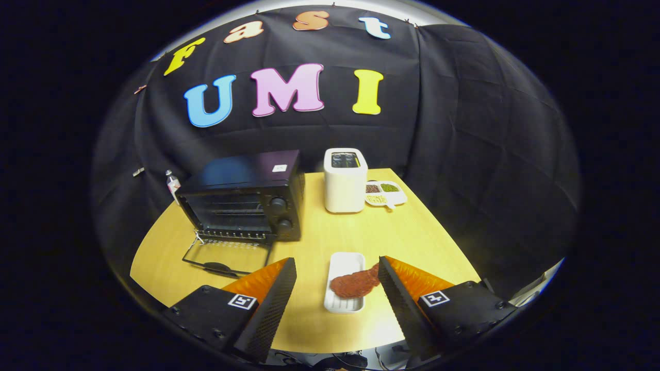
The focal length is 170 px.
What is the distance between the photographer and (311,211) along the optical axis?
1.742 ft

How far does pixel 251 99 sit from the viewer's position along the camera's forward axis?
0.62 m

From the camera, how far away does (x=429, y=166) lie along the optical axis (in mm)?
906

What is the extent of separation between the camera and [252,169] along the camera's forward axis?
37.6cm

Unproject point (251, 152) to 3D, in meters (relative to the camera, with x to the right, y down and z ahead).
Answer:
(-0.426, -0.234, 0.771)

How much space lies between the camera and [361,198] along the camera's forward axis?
0.49m

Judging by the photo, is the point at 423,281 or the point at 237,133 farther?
the point at 237,133

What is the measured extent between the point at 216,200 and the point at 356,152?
0.52 m

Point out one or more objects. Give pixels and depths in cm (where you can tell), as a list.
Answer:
- white pop-up toaster (344, 180): 45.0 cm
- small bottle (173, 185)
- small white divided dish (386, 193): 57.9 cm
- black toaster oven (242, 201): 49.0 cm
- wooden table (412, 236): 41.2 cm
- narrow white tray (346, 265): 32.3 cm

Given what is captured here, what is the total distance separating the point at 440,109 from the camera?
0.69 m

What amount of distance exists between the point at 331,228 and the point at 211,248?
37.0cm

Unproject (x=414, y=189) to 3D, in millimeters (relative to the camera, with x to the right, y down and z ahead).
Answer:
(540, -20, 1064)

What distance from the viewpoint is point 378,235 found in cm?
42.9

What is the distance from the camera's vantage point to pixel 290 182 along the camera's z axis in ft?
1.12

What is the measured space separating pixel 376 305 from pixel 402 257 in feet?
0.51

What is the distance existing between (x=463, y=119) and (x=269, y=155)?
34.31 inches

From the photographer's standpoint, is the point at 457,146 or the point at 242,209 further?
the point at 457,146

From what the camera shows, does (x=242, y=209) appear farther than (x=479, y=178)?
No
